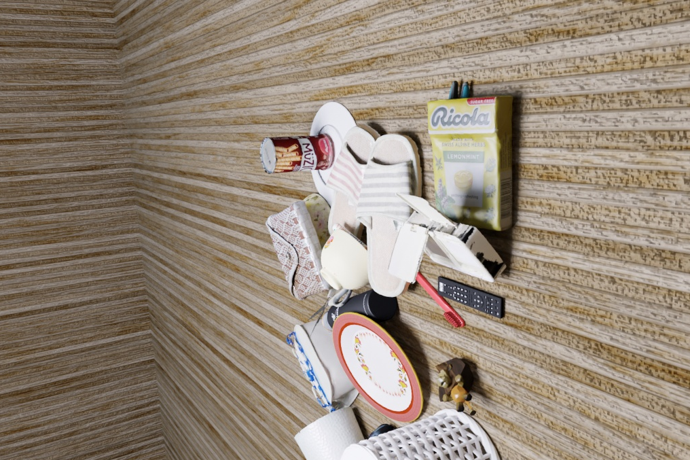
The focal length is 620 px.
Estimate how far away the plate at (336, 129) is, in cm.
121.7
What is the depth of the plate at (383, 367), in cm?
113.4
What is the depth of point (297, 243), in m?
1.210
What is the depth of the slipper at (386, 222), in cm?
102.4
